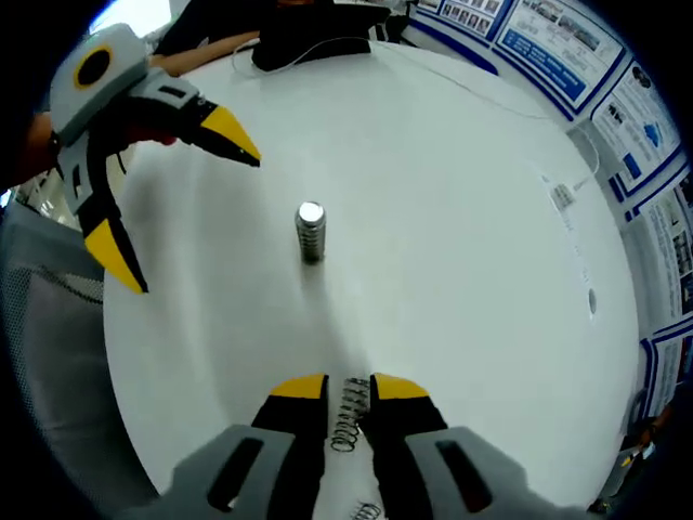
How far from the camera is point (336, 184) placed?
17.6cm

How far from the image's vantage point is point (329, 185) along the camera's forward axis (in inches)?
6.90

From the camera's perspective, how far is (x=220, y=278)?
0.461 feet

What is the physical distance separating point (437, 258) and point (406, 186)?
0.225ft

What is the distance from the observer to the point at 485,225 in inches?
7.41

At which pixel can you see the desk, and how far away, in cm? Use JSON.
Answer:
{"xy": [466, 217], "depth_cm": 18.7}

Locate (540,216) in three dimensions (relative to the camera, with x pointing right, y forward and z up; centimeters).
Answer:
(24.7, 21.4, 6.7)

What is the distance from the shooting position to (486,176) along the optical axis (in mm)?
213

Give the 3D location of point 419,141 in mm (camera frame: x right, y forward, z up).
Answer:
(75, 211, 136)

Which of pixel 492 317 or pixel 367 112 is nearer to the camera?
pixel 492 317

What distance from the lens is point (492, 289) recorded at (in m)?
0.168

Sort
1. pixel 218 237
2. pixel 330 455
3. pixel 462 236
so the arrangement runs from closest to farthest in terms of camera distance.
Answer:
pixel 330 455, pixel 218 237, pixel 462 236

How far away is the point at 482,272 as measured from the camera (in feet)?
0.562

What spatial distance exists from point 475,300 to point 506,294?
3.9 centimetres

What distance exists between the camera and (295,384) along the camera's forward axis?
0.300 feet

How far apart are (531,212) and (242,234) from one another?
311mm

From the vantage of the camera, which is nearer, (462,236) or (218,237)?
(218,237)

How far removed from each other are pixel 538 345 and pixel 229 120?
0.315 metres
